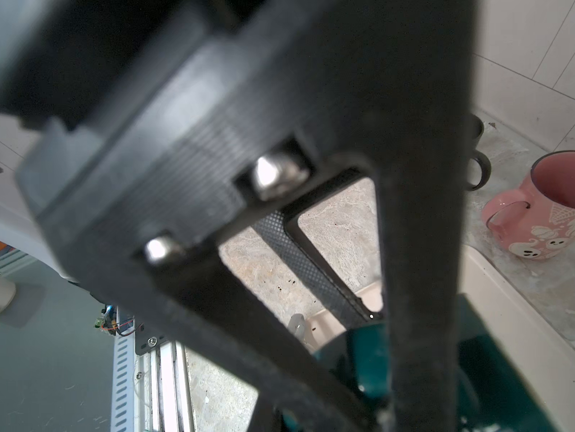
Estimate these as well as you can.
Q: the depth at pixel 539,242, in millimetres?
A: ~309 millimetres.
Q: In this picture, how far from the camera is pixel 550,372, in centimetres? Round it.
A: ~27 centimetres.
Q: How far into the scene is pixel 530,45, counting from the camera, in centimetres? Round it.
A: ~39 centimetres.
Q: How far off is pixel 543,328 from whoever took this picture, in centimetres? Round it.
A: ~30 centimetres.
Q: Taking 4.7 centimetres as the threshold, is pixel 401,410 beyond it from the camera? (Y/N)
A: Y.
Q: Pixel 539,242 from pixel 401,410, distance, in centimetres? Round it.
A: ~39 centimetres.
